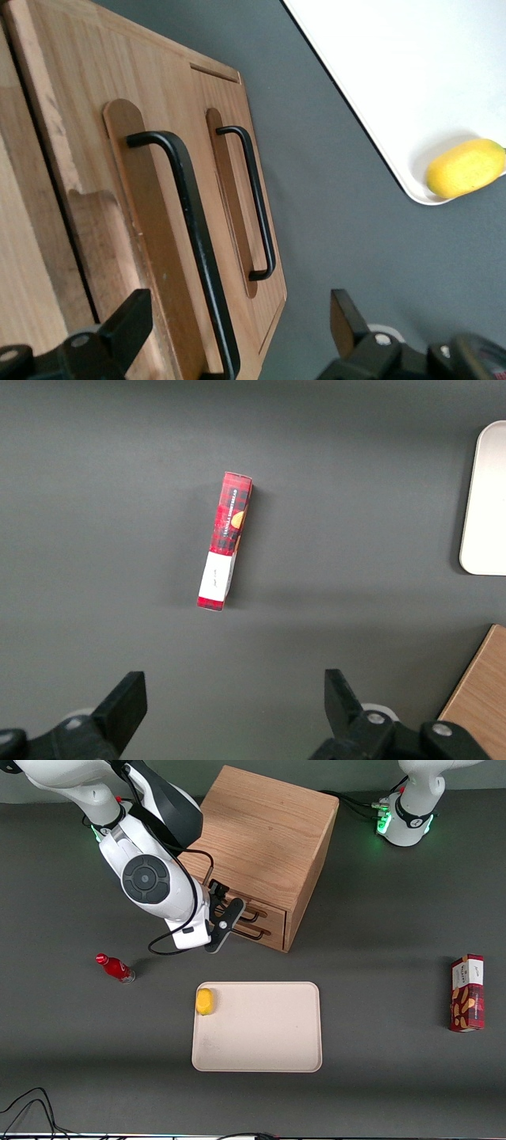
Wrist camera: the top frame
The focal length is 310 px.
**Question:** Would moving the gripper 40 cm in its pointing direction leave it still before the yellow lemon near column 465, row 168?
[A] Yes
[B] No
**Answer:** B

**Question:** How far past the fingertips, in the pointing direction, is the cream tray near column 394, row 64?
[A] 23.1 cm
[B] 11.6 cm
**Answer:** A

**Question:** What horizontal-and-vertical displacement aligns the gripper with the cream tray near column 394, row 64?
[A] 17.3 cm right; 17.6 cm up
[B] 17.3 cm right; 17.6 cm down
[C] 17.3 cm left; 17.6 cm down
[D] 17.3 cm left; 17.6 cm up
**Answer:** A

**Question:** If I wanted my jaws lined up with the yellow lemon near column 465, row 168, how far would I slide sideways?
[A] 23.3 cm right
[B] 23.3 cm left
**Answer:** A

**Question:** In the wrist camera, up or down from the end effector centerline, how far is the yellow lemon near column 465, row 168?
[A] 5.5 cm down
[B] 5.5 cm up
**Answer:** B

